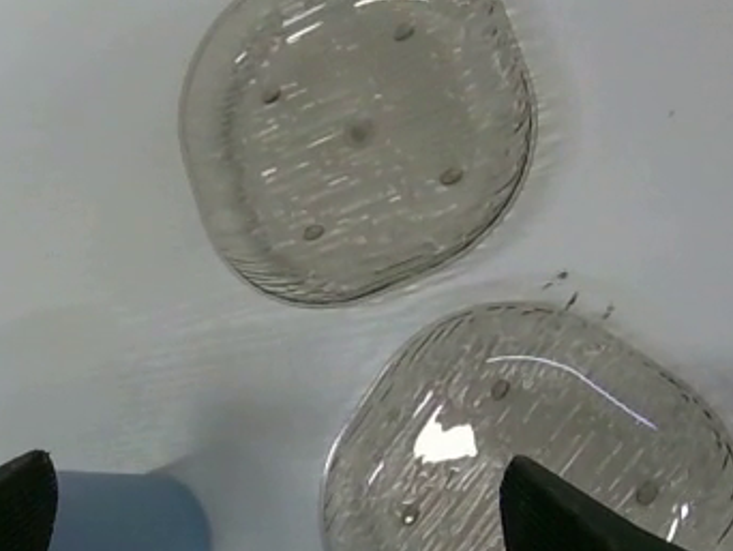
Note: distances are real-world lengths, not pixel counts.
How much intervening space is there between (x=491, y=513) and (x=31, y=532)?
227 millimetres

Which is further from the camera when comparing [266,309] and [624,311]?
[266,309]

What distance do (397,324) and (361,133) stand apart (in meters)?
0.083

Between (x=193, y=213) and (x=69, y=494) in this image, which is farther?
(x=193, y=213)

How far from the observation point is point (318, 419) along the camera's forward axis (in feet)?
1.155

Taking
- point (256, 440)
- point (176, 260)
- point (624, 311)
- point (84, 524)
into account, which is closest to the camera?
point (84, 524)

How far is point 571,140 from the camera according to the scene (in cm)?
33.7

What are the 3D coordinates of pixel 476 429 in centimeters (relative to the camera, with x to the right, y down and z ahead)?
(4.3, 6.1, 33.1)

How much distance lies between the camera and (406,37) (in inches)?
14.29

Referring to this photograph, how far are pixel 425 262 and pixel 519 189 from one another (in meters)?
0.046

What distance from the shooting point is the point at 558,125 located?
0.339 meters

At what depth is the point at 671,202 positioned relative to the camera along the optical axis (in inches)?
12.70

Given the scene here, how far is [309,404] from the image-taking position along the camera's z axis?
354mm

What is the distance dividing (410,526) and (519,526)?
0.689 feet

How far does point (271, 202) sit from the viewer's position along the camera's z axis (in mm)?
372

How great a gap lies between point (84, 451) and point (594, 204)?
0.824 feet

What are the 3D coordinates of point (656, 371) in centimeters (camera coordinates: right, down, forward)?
(10.5, 3.6, 31.2)

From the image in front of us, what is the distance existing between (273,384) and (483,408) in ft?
0.298

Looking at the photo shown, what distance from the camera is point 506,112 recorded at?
346 millimetres

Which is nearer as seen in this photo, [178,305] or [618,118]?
[618,118]

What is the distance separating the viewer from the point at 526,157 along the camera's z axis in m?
0.338

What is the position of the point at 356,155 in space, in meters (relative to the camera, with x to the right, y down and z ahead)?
(-0.005, -0.050, 0.363)

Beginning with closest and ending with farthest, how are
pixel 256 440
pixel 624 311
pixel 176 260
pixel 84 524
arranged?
pixel 84 524, pixel 624 311, pixel 256 440, pixel 176 260
